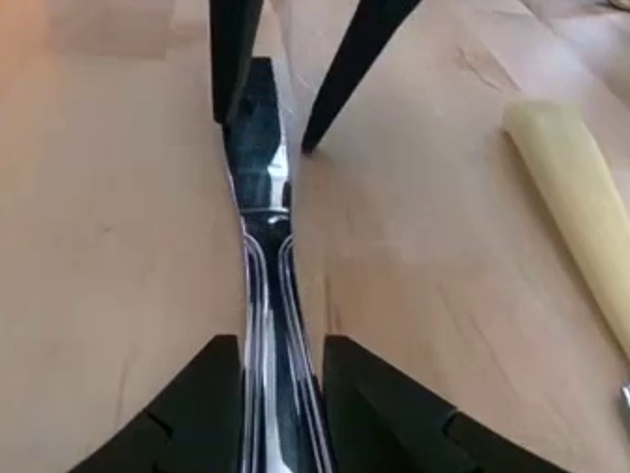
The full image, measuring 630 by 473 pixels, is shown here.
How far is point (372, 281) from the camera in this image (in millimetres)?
133

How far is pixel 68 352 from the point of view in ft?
0.34

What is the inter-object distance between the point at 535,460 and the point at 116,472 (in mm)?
43

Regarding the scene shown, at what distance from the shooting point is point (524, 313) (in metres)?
0.14

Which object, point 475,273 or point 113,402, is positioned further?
point 475,273

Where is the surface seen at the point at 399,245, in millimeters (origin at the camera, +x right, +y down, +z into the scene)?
(19, 2, 146)

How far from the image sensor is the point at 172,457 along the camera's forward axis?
61 mm

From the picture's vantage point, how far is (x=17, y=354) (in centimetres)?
9.9

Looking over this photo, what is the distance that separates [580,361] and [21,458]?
10.5 cm

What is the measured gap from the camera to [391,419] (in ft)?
0.24

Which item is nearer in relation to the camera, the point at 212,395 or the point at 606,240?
the point at 212,395

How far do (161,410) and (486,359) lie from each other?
0.07 metres

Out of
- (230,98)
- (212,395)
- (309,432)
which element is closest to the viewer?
(212,395)

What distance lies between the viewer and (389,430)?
71mm

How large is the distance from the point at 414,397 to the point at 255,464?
0.094ft

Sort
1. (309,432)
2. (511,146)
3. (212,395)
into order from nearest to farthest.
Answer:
(212,395)
(309,432)
(511,146)

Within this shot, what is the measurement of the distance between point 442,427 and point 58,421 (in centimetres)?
5.9

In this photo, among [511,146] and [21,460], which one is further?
[511,146]

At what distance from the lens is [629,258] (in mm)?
148

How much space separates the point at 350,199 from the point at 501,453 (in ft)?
0.32

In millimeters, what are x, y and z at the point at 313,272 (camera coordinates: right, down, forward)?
(-1, 8, 132)

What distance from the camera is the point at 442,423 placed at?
0.242 feet

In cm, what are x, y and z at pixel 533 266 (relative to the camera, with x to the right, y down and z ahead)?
(5.0, 0.7, 14.9)
